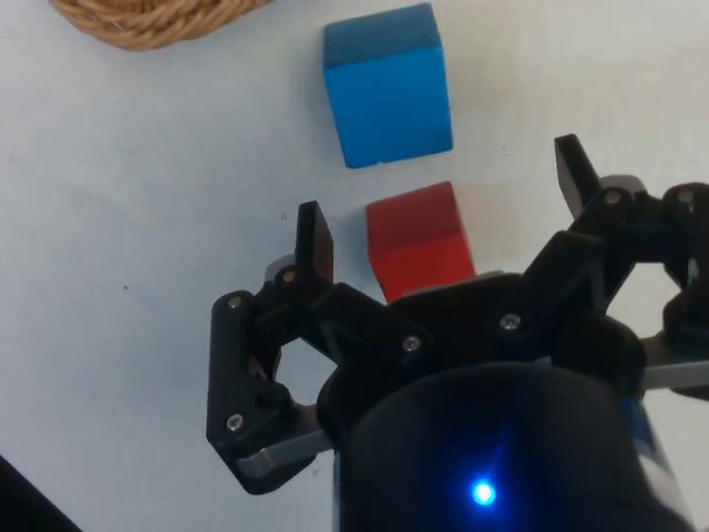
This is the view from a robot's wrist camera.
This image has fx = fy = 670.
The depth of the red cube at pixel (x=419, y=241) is 33.7 cm.
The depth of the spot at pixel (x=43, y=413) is 49.1 cm.
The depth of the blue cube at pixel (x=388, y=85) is 27.9 cm.
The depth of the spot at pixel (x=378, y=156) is 30.1 cm.
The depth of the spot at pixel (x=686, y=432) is 51.4 cm.
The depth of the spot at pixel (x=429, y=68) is 27.5 cm.
